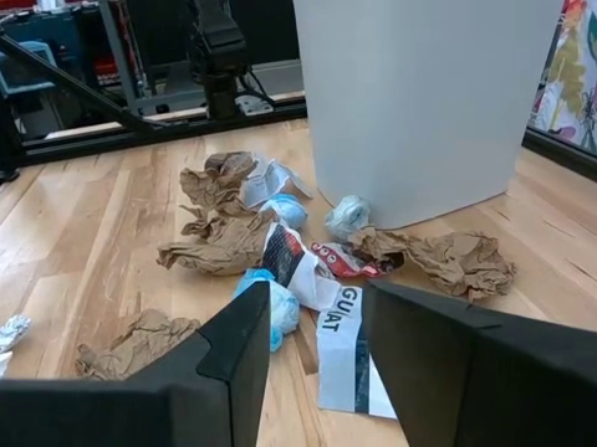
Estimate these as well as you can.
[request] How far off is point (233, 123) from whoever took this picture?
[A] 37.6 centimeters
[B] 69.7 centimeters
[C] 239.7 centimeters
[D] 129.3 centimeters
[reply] [B]
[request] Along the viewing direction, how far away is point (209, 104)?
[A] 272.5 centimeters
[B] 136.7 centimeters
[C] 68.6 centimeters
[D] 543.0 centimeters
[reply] [C]
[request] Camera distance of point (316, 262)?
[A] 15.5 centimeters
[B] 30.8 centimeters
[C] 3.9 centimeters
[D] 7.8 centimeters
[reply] [B]
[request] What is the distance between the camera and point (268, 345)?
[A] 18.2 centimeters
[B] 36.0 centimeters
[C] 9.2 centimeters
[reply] [C]
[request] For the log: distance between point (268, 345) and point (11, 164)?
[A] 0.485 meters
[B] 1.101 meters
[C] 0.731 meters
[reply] [C]
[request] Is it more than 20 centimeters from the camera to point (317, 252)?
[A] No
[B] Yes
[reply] [B]
